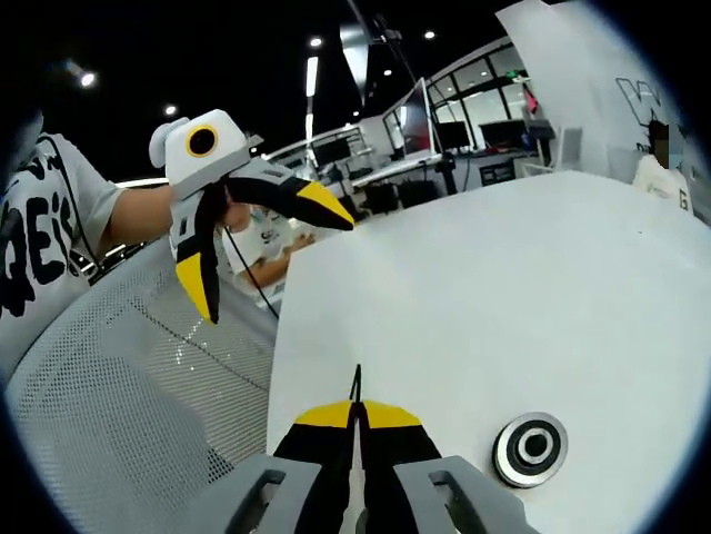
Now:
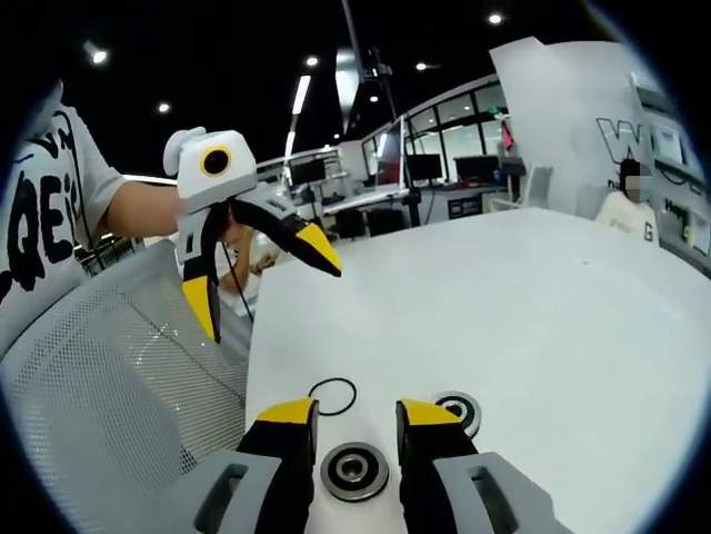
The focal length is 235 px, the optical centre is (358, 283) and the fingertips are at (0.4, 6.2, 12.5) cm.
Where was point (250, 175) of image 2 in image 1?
[241, 149]
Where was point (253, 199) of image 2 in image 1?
[248, 173]
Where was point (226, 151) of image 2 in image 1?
[211, 129]
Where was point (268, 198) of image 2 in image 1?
[264, 169]
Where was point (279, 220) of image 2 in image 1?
[277, 186]
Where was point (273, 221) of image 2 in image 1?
[272, 189]
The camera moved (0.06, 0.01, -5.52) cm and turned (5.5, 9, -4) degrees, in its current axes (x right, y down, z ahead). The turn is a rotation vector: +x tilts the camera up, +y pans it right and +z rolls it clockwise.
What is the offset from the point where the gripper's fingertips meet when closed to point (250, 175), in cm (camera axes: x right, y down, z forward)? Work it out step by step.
Same point in image 1: (241, 149)
Lens distortion: too large to triangulate
Depth by eye ≈ 17.8 cm
Right of the camera ≈ -9.6 cm
Down from the camera ≈ -9.6 cm
Offset = (right, down, depth) - fingertips = (-9.6, -9.6, 17.8) - (0.4, 6.2, 12.5) = (-10.0, -15.8, 5.3) cm
Between the fingers? no
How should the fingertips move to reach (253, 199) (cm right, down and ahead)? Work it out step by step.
Same point in image 1: (248, 173)
Lens distortion: noticeable, but triangulation still works here
Corrected for the turn = (248, 173) rotated by (-5.5, -9, 4) degrees = (213, 182)
Disparity in x = 213 - 253 = -40 px
Pixels from centre = 213 - 358 = -145 px
Depth = (focal length · move right - pixels from centre · move ahead) / disparity = (235 · 0.06 - (-145) · (-5.52)) / (-40) = (14.1 - 800.4) / (-40) = -786.3 / (-40) = 19.7 cm
Right of the camera ≈ -9.8 cm
Down from the camera ≈ -7.9 cm
Offset = (right, down, depth) - fingertips = (-9.8, -7.9, 19.7) - (0.4, 6.2, 12.5) = (-10.2, -14.1, 7.2) cm
Between the fingers? no
